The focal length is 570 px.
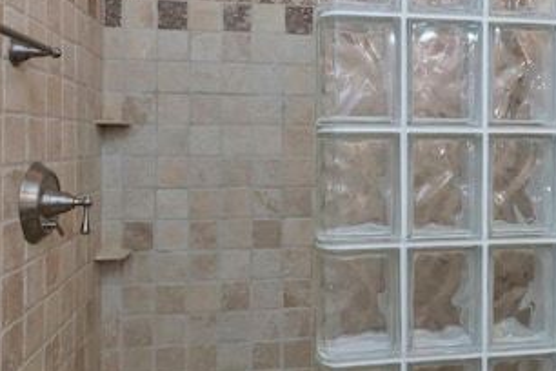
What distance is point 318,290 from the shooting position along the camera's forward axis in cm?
103

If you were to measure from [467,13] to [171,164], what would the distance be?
3.81 ft

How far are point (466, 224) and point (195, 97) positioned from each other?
3.63 feet

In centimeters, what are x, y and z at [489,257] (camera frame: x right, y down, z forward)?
(39, 13, 102)

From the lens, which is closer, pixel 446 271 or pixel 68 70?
pixel 446 271

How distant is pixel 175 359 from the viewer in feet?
6.37

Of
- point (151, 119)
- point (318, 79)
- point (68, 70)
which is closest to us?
point (318, 79)

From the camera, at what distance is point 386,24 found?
0.97m

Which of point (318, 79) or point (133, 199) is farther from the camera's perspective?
point (133, 199)

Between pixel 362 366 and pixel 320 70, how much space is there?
1.72 ft

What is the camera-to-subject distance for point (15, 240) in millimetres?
1178

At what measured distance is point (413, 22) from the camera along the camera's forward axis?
970 millimetres

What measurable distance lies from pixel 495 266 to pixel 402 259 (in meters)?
0.19

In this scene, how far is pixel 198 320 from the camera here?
1.94 metres

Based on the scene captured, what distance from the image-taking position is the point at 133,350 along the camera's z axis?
1934 millimetres

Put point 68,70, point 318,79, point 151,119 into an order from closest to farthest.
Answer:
point 318,79
point 68,70
point 151,119

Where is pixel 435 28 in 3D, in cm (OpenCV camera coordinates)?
(29, -29, 99)

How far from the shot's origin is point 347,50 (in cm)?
97

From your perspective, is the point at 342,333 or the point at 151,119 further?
the point at 151,119

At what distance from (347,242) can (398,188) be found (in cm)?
13

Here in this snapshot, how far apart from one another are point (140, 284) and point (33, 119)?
80cm

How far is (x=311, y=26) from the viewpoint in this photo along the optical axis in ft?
6.28

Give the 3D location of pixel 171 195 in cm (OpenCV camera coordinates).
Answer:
(-34, 3, 190)
